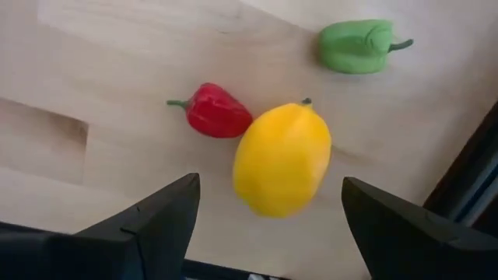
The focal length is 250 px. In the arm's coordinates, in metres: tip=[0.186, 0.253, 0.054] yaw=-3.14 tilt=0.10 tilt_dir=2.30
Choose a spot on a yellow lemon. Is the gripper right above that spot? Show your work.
Yellow lemon: at (282, 159)
Where the gripper would land: (271, 169)
Gap right in the picture ≈ 0.005 m
Gap up in the picture ≈ 0.005 m
Picture right, in the arm's axes = (cos(yaw), sin(yaw)) = (cos(-3.14), sin(-3.14)) = (-1.000, -0.002)
Picture up, in the arm's axes = (-sin(yaw), cos(yaw)) = (0.002, -1.000)
Move = gap right * picture right + gap up * picture up = 0.005 * (-1.000, -0.002) + 0.005 * (0.002, -1.000) = (-0.005, -0.005) m
New position = tip + move = (0.186, 0.253) + (-0.005, -0.005) = (0.181, 0.248) m
Distance to move = sqrt((-0.005)^2 + (-0.005)^2) = 0.007 m
Lined up (within 0.02 m)? 0.007 < 0.02, so yes
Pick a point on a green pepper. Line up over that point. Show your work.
Green pepper: at (357, 47)
Where the gripper would land: (271, 169)
Gap right in the picture ≈ 0.044 m
Gap up in the picture ≈ 0.053 m
Picture right, in the arm's axes = (cos(yaw), sin(yaw)) = (cos(-3.14), sin(-3.14)) = (-1.000, -0.002)
Picture up, in the arm's axes = (-sin(yaw), cos(yaw)) = (0.002, -1.000)
Move = gap right * picture right + gap up * picture up = 0.044 * (-1.000, -0.002) + 0.053 * (0.002, -1.000) = (-0.044, -0.053) m
New position = tip + move = (0.186, 0.253) + (-0.044, -0.053) = (0.142, 0.200) m
Distance to move = sqrt((-0.044)^2 + (-0.053)^2) = 0.069 m
Already lined up (within 0.02 m)? 0.069 >= 0.02, so no
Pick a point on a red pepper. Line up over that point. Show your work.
Red pepper: at (212, 111)
Where the gripper would land: (271, 169)
Gap right in the picture ≈ -0.029 m
Gap up in the picture ≈ 0.021 m
Picture right, in the arm's axes = (cos(yaw), sin(yaw)) = (cos(-3.14), sin(-3.14)) = (-1.000, -0.002)
Picture up, in the arm's axes = (-sin(yaw), cos(yaw)) = (0.002, -1.000)
Move = gap right * picture right + gap up * picture up = -0.029 * (-1.000, -0.002) + 0.021 * (0.002, -1.000) = (0.029, -0.021) m
New position = tip + move = (0.186, 0.253) + (0.029, -0.021) = (0.215, 0.232) m
Distance to move = sqrt(0.029^2 + (-0.021)^2) = 0.036 m
Already lined up (within 0.02 m)? 0.036 >= 0.02, so no
